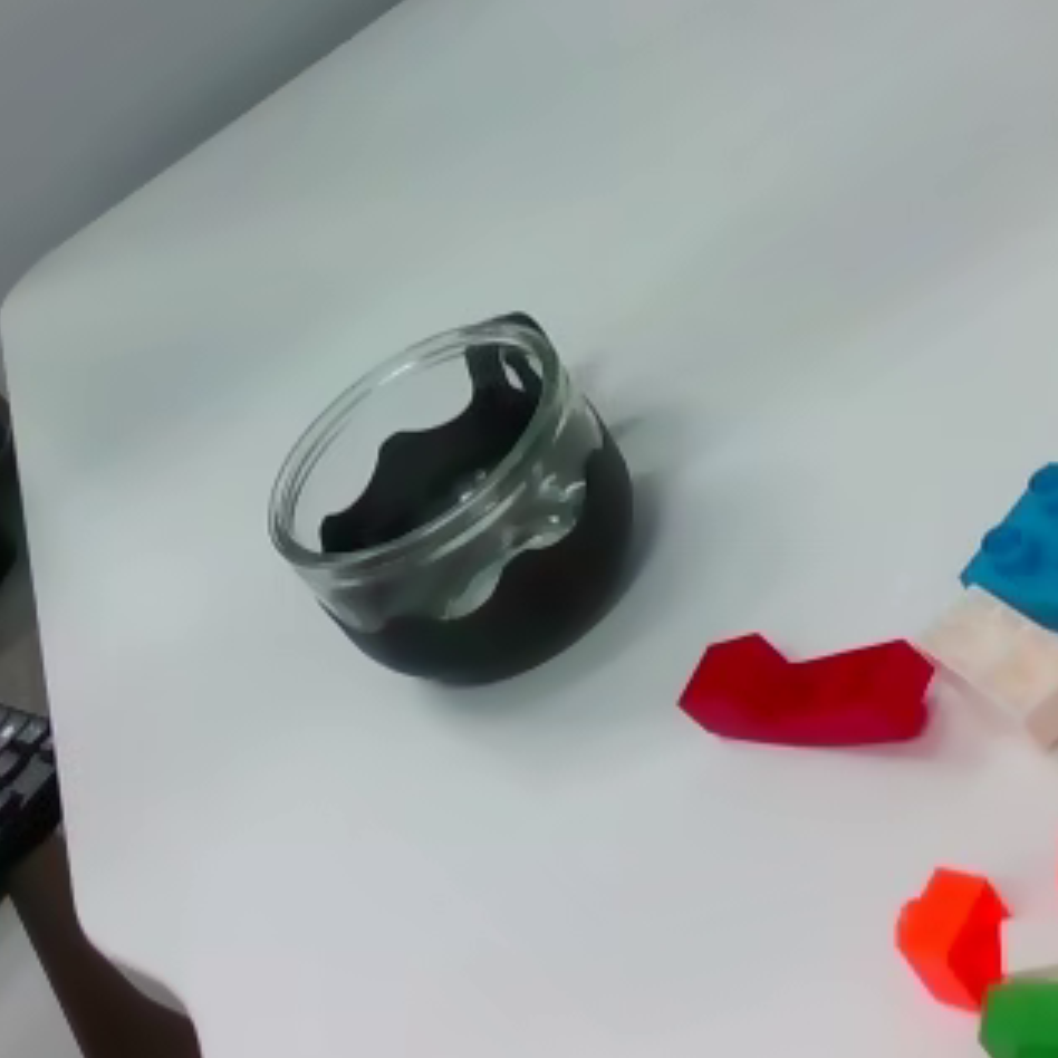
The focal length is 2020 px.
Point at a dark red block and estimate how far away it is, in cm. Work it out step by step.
Pixel: (848, 698)
Endpoints: (805, 745), (807, 661)
Size in pixels = sqrt((807 - 805)**2 + (745 - 661)**2) = 84 px
Physical size ~ 1.7 cm
Depth = focal length * physical size / size in pixels = 2020 * 1.7 / 84 = 40.9 cm
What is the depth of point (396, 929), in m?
0.412
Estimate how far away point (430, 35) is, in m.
0.759
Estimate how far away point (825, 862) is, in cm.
36.4
